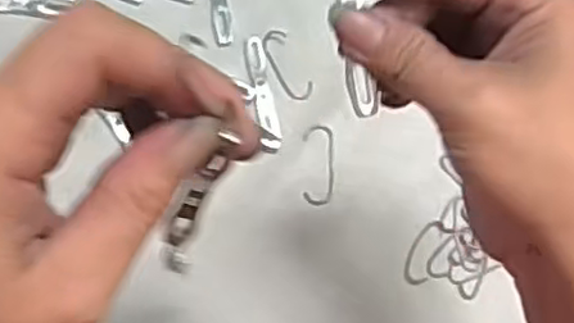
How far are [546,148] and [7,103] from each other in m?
0.149

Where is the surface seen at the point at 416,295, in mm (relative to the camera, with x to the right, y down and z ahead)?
(68, 70, 429)

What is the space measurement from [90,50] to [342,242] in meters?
0.267

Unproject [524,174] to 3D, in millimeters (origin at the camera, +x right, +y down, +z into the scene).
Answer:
(69, 4, 239)

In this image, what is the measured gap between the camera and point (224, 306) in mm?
421

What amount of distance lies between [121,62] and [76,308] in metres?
0.060

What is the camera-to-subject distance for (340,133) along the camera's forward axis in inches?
17.73

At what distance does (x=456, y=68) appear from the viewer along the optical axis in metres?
0.253

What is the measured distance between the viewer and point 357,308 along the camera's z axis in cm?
42.5

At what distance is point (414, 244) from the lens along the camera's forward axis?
1.430ft

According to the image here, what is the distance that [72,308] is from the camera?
0.644 feet

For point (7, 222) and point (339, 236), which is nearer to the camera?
point (7, 222)

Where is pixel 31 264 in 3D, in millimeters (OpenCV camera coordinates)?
(-61, 25, 195)

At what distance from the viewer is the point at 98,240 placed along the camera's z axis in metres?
0.200

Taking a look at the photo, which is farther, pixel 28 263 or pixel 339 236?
pixel 339 236

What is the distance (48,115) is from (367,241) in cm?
27.4

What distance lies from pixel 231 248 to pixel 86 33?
25.2 centimetres

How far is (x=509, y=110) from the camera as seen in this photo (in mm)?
240

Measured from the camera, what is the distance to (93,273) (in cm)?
19.9

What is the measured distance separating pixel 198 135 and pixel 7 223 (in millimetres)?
52
